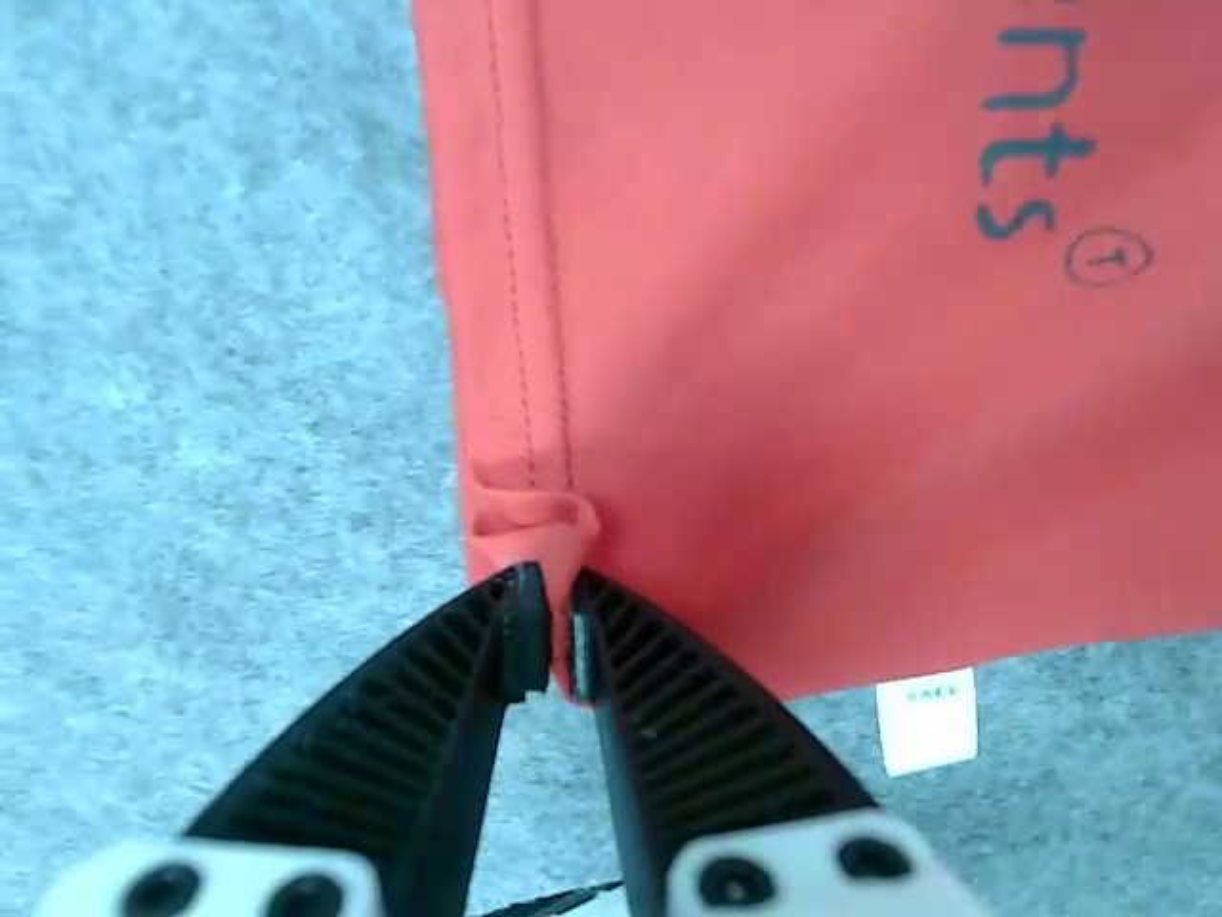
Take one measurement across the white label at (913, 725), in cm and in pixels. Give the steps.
Physical span ≈ 2.2 cm
Opposite edges: (878, 732), (976, 714)
Apparent span = √((976 - 878)² + (732 - 714)²) = 100 px
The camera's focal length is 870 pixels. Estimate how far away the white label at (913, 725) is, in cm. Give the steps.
Depth = focal length × physical span / apparent span = 870 × 2.2 / 100 = 19.1 cm
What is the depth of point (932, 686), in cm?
19.1
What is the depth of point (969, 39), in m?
0.125
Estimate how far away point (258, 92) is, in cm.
13.6
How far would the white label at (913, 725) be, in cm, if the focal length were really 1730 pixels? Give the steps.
Depth = focal length × physical span / apparent span = 1730 × 2.2 / 100 = 38.1 cm
